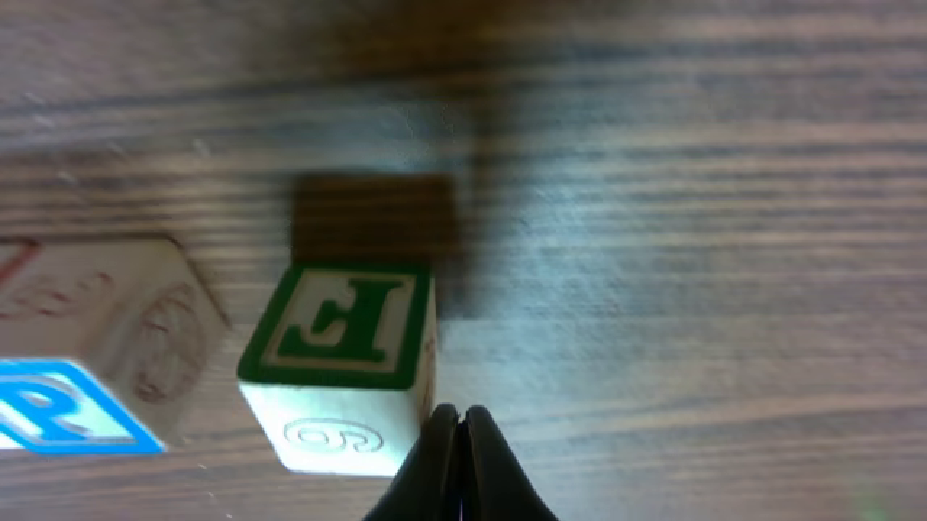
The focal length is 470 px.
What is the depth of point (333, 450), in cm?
8.9
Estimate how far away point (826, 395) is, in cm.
11.8
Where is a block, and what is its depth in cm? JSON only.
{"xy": [336, 366], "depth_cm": 8.0}
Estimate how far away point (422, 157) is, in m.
0.079
